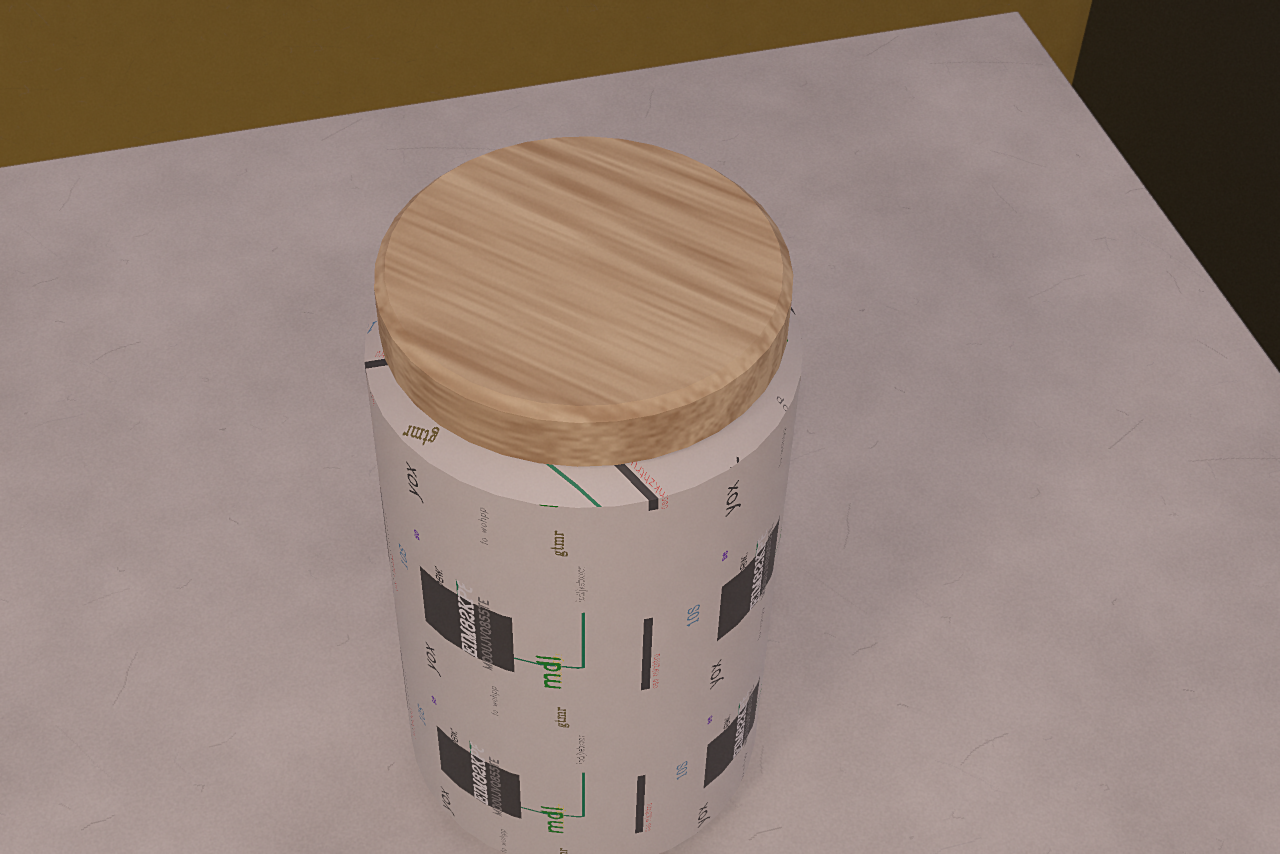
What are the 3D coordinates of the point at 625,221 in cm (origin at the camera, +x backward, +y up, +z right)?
(-33.5, 3.8, -0.3)

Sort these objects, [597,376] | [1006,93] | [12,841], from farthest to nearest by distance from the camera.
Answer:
[1006,93]
[12,841]
[597,376]

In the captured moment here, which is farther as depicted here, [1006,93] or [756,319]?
[1006,93]

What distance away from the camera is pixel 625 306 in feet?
1.048

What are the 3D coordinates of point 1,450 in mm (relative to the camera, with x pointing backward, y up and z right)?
(-494, -6, -173)

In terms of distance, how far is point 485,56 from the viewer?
1.959m

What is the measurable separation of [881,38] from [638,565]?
0.353 m

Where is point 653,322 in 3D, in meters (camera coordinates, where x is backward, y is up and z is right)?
(-0.317, 0.018, 0.002)

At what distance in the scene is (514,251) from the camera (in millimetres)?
329

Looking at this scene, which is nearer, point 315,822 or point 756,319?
point 756,319

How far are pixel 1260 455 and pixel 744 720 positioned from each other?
0.190m

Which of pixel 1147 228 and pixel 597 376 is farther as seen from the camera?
pixel 1147 228

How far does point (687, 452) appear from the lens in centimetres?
31.8

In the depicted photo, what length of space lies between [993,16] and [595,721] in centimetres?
37.0

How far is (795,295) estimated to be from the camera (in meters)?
0.543

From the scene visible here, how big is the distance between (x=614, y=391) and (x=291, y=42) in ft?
5.749

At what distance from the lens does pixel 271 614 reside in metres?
0.459

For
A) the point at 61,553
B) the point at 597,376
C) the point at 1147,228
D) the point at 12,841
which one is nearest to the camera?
the point at 597,376

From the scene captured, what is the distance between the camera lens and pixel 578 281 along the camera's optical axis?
324 millimetres

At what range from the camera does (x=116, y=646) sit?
0.451 meters

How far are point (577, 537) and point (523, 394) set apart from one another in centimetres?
3.1

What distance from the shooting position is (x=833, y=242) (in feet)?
1.835

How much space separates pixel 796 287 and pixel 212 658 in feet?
0.673
